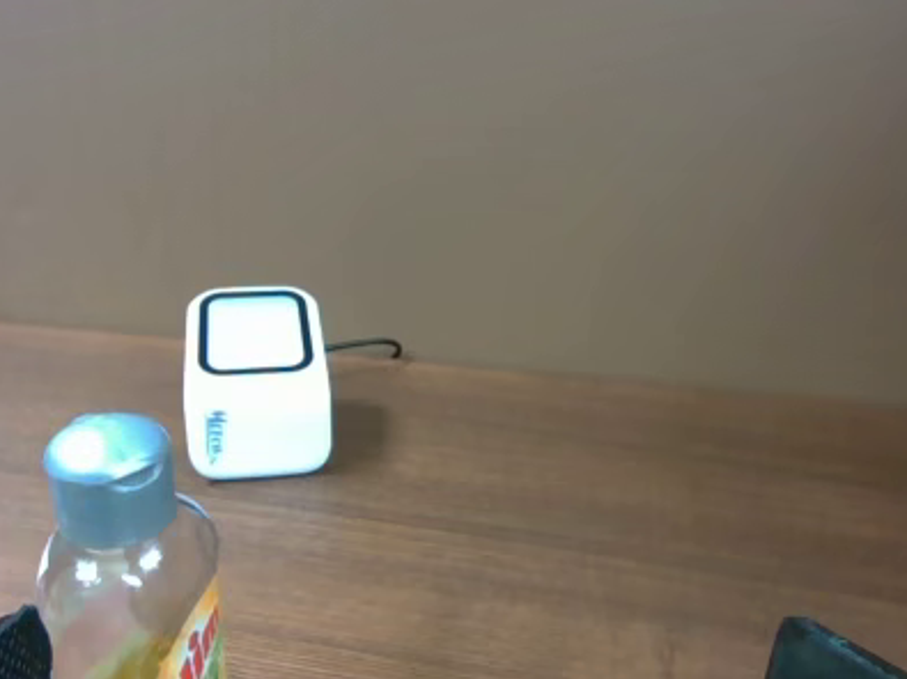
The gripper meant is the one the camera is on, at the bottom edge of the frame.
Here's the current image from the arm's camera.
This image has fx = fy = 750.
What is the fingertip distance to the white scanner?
Around 36.9 cm
